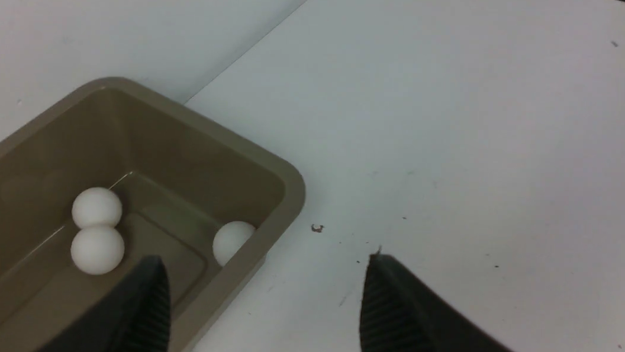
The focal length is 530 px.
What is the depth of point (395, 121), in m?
0.540
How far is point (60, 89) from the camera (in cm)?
45.7
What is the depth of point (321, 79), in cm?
59.5
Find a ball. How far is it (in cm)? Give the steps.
Position in the image: (97, 205)
Opposite edges: (72, 209), (122, 205)
Span in the image = √((122 − 72)² + (209 − 205)²) = 50 px
Actual span ≈ 4.0 cm
Depth = focal length × actual span / span in the image = 530 × 4.0 / 50 = 42.4 cm
